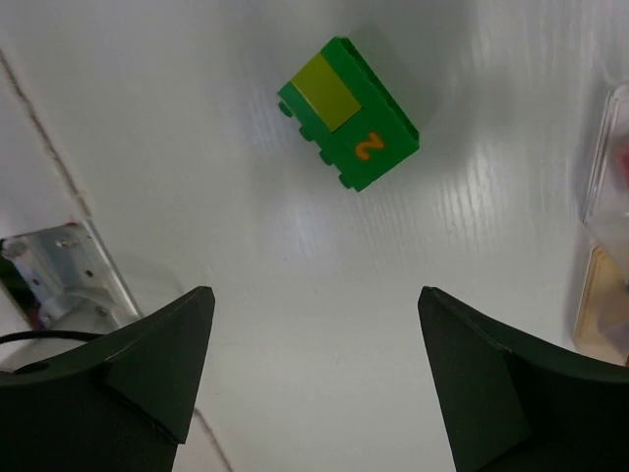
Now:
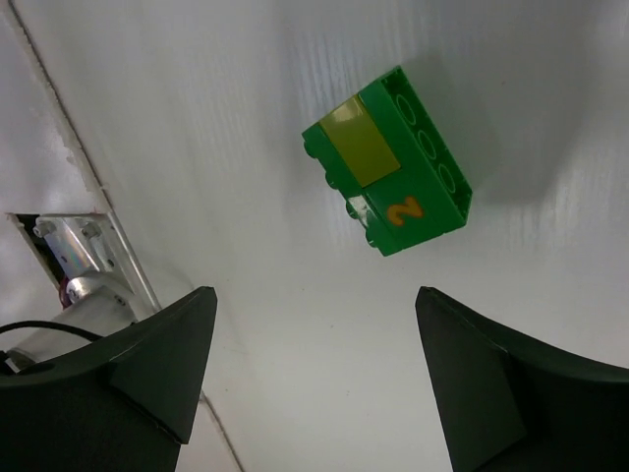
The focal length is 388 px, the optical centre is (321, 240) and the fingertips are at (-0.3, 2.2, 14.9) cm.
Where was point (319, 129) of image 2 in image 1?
[292, 87]
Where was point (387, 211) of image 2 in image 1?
[355, 149]
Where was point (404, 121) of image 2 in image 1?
[360, 69]
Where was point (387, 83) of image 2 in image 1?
[342, 41]
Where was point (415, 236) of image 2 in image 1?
[380, 167]
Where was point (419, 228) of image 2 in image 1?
[382, 159]
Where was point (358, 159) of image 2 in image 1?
[326, 108]
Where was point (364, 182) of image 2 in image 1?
[333, 127]
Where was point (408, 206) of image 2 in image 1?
[372, 141]
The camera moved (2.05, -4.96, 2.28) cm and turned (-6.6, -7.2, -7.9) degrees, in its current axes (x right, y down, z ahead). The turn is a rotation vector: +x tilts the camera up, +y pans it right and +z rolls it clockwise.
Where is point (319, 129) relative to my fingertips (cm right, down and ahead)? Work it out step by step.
Match in image 1: (292, 87)
Lens distortion: small
With the camera's turn undone = (292, 87) rotated by (6.6, 7.2, 7.9) degrees = (366, 33)
Parallax in y = 33 - 129 = -96 px
Pixels from centre = 33 - 240 = -207 px
Depth = (focal length * move down - pixels from centre * move ahead) / parallax = (388 * (-4.96) - (-207) * 2.28) / (-96) = (-1924.48 - (-471.96)) / (-96) = -1452.52 / (-96) = 15.1 cm
Right of the camera = (x - centre x) * depth / focal length = (319 - 321) * 15.1 / 388 = -0.1 cm
Down from the camera = (y - centre y) * depth / focal length = (129 - 240) * 15.1 / 388 = -4.3 cm
Offset = (right, down, depth) - fingertips = (-0.1, -4.3, 15.1) - (-0.3, 2.2, 14.9) = (0.2, -6.5, 0.2) cm
Between the fingers? no
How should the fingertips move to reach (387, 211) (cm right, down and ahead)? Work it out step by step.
Match in image 1: (355, 149)
Lens distortion: small
With the camera's turn undone = (355, 149) rotated by (6.6, 7.2, 7.9) degrees = (423, 107)
Parallax in y = 107 - 211 = -104 px
Pixels from centre = 107 - 240 = -133 px
Depth = (focal length * move down - pixels from centre * move ahead) / parallax = (388 * (-4.96) - (-133) * 2.28) / (-104) = (-1924.48 - (-303.24)) / (-104) = -1621.24 / (-104) = 15.6 cm
Right of the camera = (x - centre x) * depth / focal length = (387 - 321) * 15.6 / 388 = 2.7 cm
Down from the camera = (y - centre y) * depth / focal length = (211 - 240) * 15.6 / 388 = -1.2 cm
Offset = (right, down, depth) - fingertips = (2.7, -1.2, 15.6) - (-0.3, 2.2, 14.9) = (3.0, -3.4, 0.7) cm
Between the fingers? no
